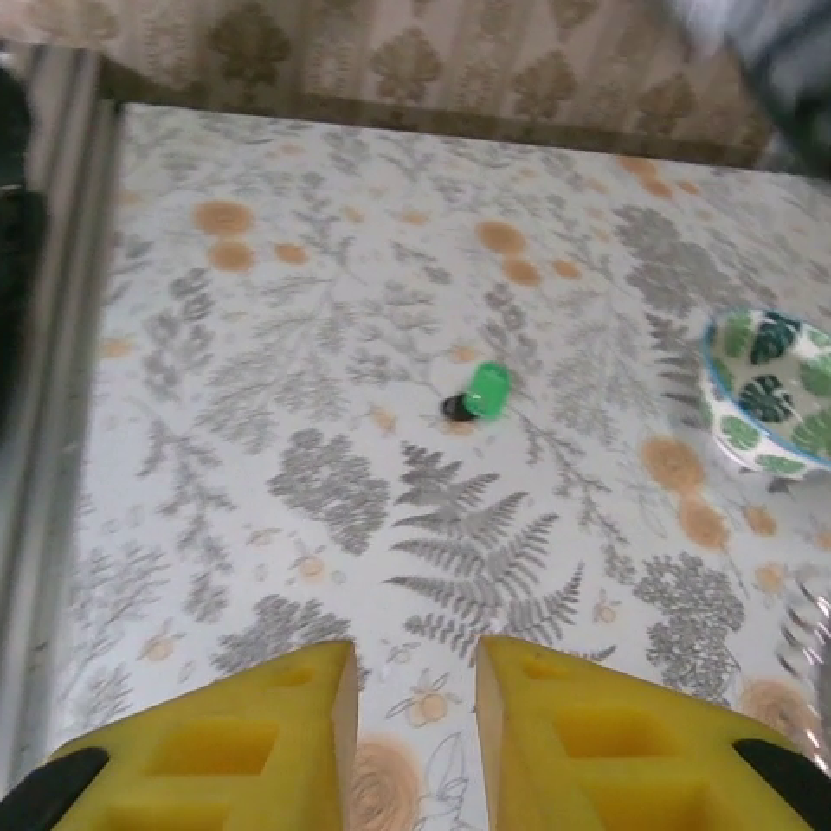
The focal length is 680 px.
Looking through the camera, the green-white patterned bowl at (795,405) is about 43.3 centimetres away.
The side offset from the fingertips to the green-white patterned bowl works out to 25.0 centimetres right.
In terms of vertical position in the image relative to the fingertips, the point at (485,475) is further up.
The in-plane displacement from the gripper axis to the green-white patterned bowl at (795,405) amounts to 25.0 centimetres right and 10.6 centimetres down.
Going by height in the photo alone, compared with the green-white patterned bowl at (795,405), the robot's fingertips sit lower.
